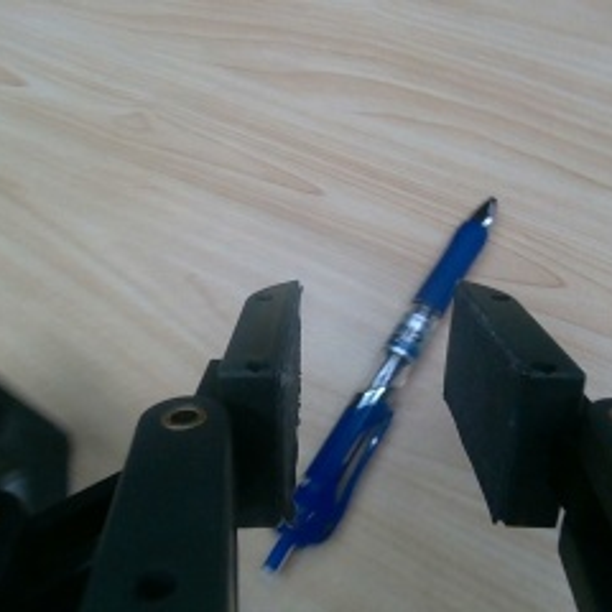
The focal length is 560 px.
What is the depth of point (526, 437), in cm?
7.6
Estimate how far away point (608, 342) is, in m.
0.182
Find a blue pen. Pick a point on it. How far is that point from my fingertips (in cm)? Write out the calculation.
Where the fingertips would meet: at (364, 337), depth ≈ 11.2 cm
Blue pen: at (330, 478), depth ≈ 16.2 cm
Ahead = object depth - fingertip depth = 16.2 - 11.2 = 5.0 cm
Right of the fingertips ≈ -0.6 cm
Down from the fingertips ≈ 4.4 cm
Straight-line distance = √(ahead² + right² + down²) = √(5.0² + (-0.6)² + 4.4²) = 6.7 cm
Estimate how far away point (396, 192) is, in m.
0.222
